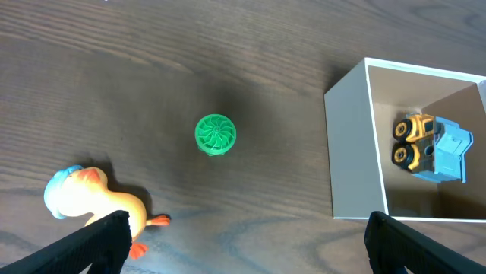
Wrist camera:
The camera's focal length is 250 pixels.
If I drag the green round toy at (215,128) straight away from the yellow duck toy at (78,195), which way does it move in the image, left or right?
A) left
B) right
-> B) right
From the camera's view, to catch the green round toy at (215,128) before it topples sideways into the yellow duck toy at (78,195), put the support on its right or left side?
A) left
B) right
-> A) left
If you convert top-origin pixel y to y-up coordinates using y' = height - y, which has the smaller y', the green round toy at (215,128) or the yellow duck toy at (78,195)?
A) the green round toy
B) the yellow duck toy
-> B) the yellow duck toy
